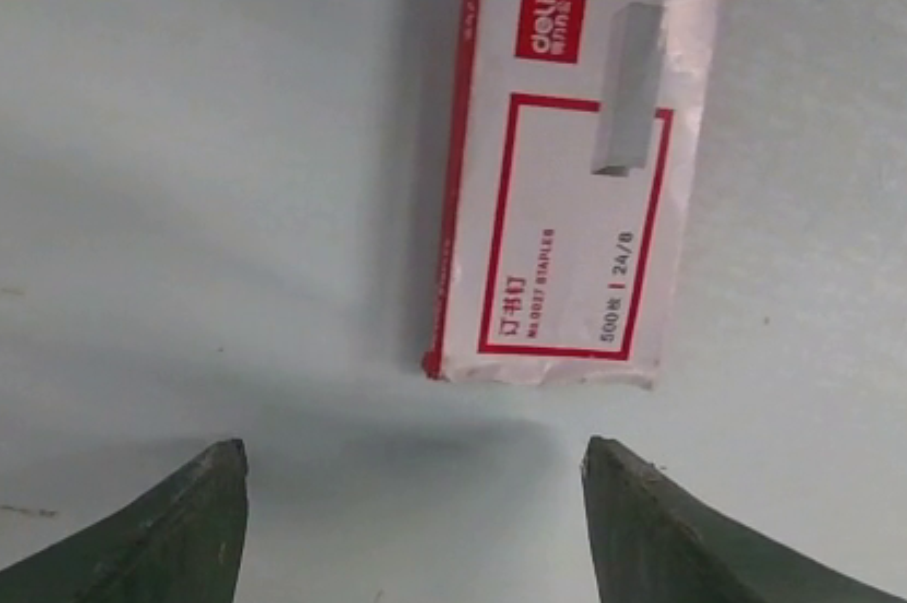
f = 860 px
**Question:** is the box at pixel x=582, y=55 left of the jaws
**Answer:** No

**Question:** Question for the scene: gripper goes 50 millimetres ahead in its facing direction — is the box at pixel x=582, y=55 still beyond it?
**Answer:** No

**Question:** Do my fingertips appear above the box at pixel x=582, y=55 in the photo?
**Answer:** No

